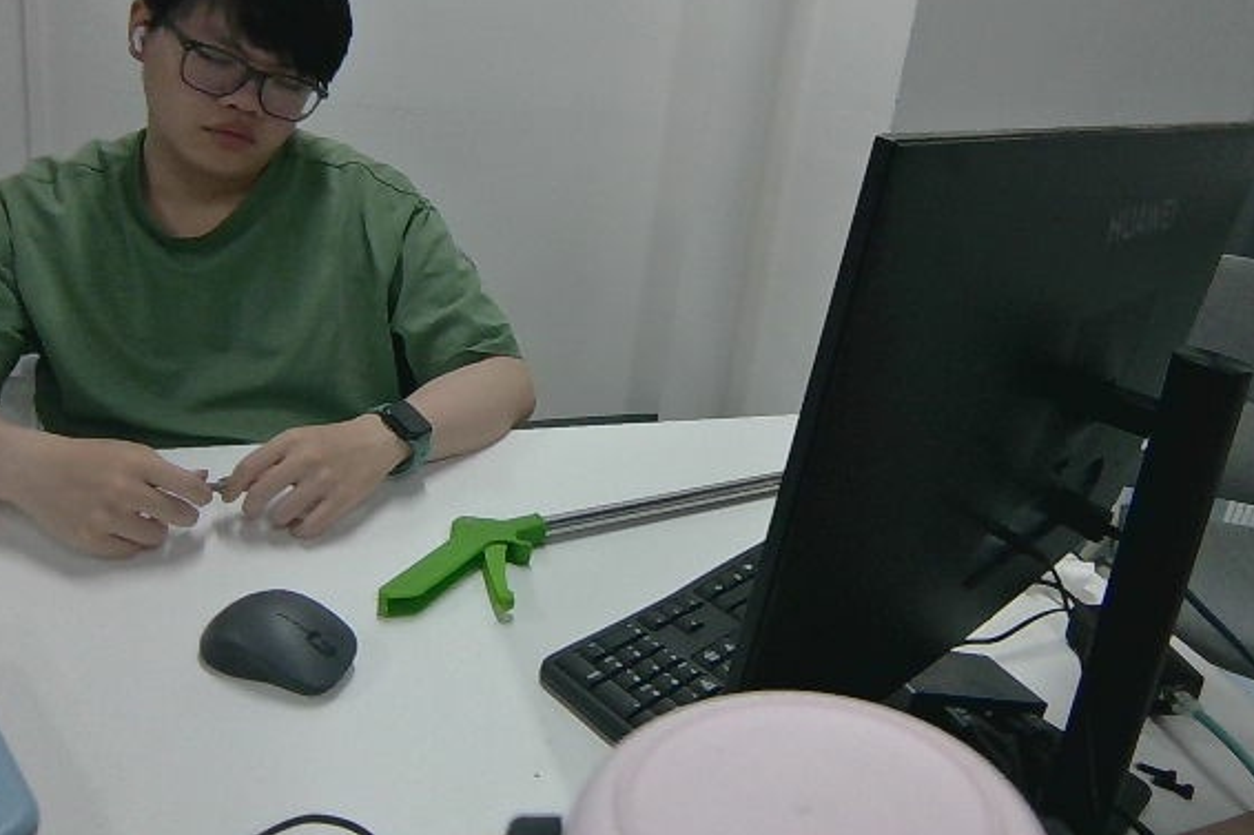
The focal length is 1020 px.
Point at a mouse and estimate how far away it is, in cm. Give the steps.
Position in the image: (273, 636)
Edge pixels: (212, 621), (354, 657)
Size in pixels = √((354 - 212)² + (657 - 621)²) = 146 px
Real size ≈ 9.8 cm
Depth = focal length · real size / size in pixels = 1020 · 9.8 / 146 = 68.5 cm
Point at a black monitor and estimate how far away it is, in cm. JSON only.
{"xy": [1026, 277], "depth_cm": 48.2}
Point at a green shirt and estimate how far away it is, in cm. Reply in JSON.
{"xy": [331, 295], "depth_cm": 106.2}
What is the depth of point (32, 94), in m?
1.83
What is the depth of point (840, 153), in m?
1.92
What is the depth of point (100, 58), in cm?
185.9
